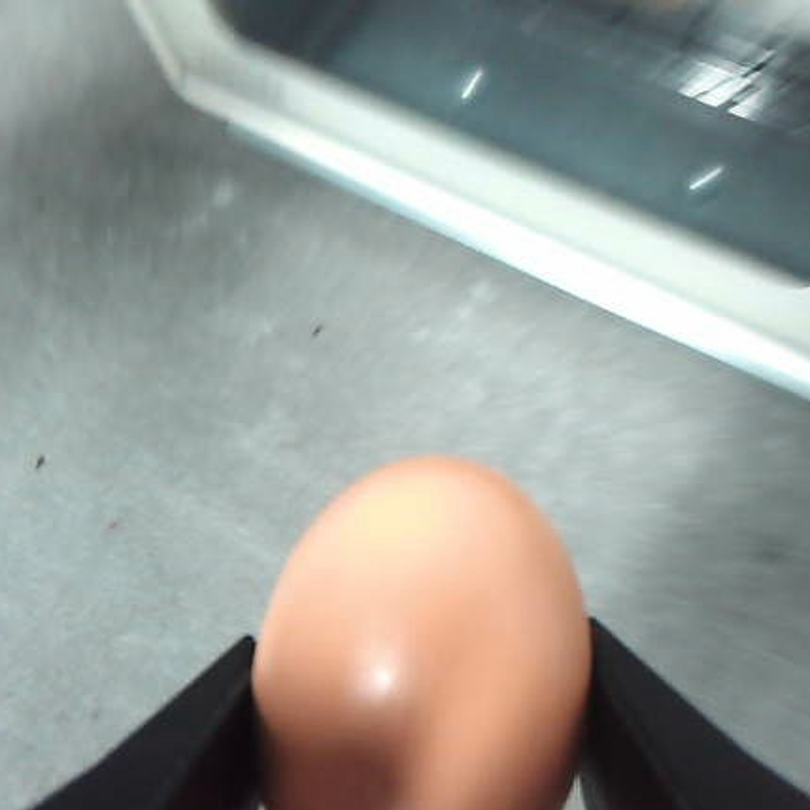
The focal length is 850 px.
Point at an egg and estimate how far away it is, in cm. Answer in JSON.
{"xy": [423, 656], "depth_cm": 9.2}
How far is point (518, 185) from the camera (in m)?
0.282
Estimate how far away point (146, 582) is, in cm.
32.0
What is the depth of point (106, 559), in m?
0.324
